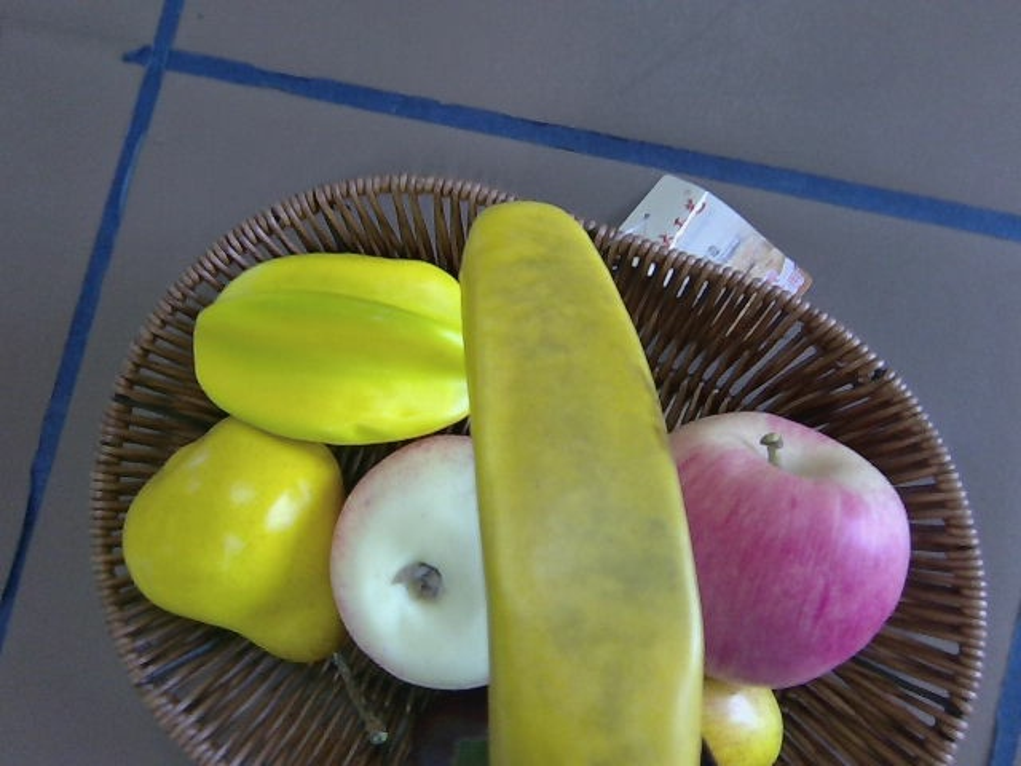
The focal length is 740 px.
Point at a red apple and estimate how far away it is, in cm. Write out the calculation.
Position in the image: (800, 533)
Edges: (779, 417), (819, 675)
Size in the image = √((819 - 779)² + (675 - 417)²) = 261 px
True size ≈ 7.7 cm
Distance from the camera = focal length × true size / size in the image = 740 × 7.7 / 261 = 21.8 cm
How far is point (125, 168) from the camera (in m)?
0.329
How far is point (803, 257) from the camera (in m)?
0.289
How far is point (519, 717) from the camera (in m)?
0.083
